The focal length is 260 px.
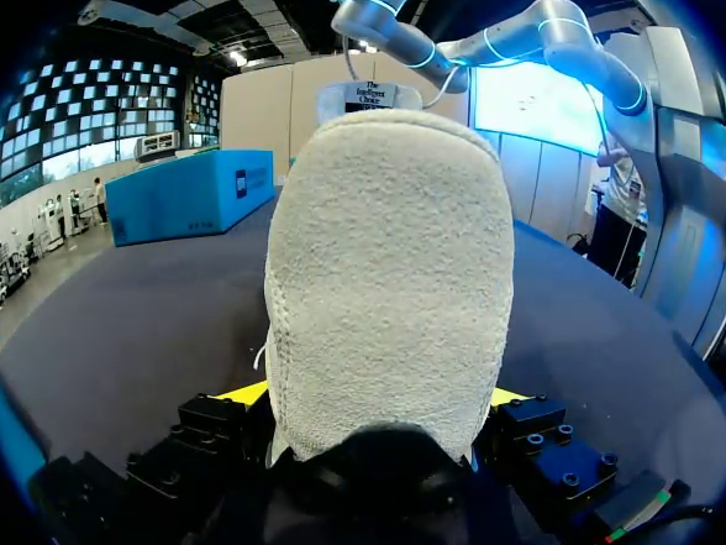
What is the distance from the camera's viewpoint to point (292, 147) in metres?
2.199

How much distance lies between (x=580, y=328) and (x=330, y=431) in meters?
0.242

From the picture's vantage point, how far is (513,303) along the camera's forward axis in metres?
0.218

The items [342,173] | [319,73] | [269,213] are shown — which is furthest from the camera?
[319,73]

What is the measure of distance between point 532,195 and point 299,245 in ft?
8.857

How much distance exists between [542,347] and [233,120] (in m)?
2.896

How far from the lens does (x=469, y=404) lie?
59 millimetres

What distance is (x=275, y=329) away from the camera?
2.36 inches

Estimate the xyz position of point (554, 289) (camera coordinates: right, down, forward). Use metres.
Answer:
(0.223, 0.017, 0.244)

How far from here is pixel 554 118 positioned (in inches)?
47.92

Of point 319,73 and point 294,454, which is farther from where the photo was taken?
point 319,73

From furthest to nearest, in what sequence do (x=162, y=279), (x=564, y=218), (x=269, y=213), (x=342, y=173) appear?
(x=564, y=218) → (x=269, y=213) → (x=162, y=279) → (x=342, y=173)

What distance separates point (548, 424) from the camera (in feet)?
0.182

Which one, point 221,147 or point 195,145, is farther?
point 195,145

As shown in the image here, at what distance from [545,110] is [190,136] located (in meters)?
5.257

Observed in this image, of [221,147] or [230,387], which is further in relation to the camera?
[221,147]

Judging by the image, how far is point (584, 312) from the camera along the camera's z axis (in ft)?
0.657

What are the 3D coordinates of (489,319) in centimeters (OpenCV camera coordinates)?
(3.0, 1.1, 5.7)

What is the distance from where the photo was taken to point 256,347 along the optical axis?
16.1 centimetres

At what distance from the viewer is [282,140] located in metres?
2.172

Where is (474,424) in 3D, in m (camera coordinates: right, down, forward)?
(0.032, 0.043, 0.061)

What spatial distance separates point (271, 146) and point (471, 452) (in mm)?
2659

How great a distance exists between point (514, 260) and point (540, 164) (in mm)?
2392
